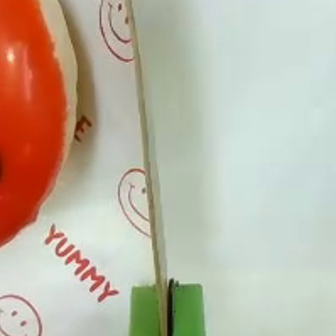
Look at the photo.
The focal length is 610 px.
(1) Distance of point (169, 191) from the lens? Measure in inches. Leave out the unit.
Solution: 8.3
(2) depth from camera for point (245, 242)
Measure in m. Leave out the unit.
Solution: 0.207
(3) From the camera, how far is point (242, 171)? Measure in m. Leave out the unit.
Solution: 0.202
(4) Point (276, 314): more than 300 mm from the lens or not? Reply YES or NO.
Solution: NO
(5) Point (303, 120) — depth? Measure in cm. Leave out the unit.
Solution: 19.3
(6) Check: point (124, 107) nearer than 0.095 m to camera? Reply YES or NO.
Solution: NO
